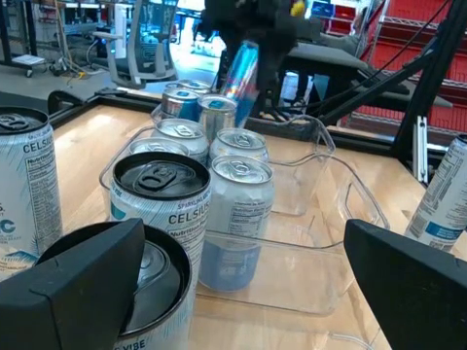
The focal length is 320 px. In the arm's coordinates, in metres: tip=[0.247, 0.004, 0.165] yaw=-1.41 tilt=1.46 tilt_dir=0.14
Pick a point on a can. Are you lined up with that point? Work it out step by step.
Can: pixel (237, 73)
Going straight down, the gripper lands: below the picture
Gap right in the picture ≈ 0.012 m
Gap up in the picture ≈ 0.363 m
Picture right, in the arm's axes = (cos(yaw), sin(yaw)) = (cos(-1.41), sin(-1.41)) = (0.160, -0.987)
Picture up, in the arm's axes = (-sin(yaw), cos(yaw)) = (0.987, 0.160)
Move = gap right × picture right + gap up × picture up = 0.012 × (0.160, -0.987) + 0.363 × (0.987, 0.160) = (0.360, 0.046) m
Target = tip + move = (0.247, 0.004) + (0.360, 0.046) = (0.607, 0.050) m
Length of the move = √(0.360² + 0.046²) = 0.363 m
Lined up (within 0.02 m)? 0.363 ≥ 0.02, so no
